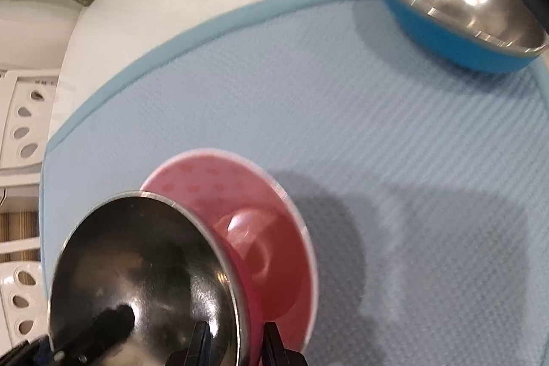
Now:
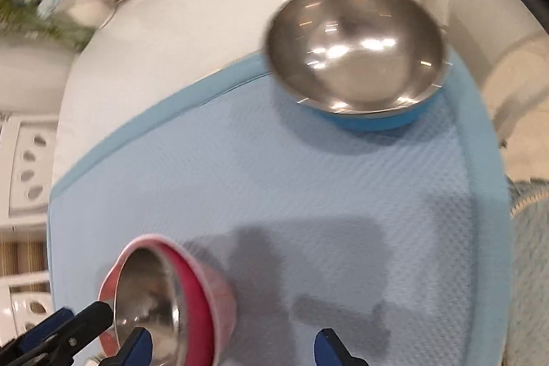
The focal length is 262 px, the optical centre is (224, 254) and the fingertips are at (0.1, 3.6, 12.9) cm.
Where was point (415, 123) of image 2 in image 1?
[506, 79]
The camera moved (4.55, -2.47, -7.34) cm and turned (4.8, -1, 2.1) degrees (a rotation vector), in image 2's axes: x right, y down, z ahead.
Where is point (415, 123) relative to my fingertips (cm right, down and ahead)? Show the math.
Same point in image 1: (506, 79)
Lens distortion: too large to triangulate
Estimated depth ≈ 13.8 cm
Right of the camera ≈ 14.3 cm
Down from the camera ≈ -9.8 cm
From the fingertips = (right, down, depth) − fingertips = (14.3, -9.8, 13.8) − (0.1, 3.6, 12.9) = (14.2, -13.4, 0.9) cm
Is that point where the fingertips would close? no
